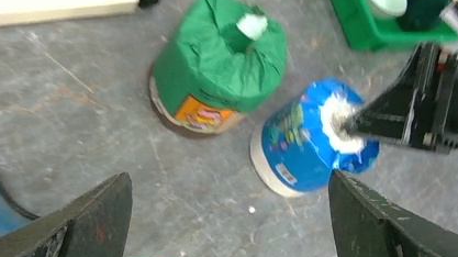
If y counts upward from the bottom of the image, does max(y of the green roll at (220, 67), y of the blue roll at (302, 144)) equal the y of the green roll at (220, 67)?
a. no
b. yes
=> b.
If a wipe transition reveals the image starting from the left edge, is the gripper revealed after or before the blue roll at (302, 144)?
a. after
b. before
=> b.
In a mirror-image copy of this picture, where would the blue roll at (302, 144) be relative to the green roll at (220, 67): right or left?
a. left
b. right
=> a.
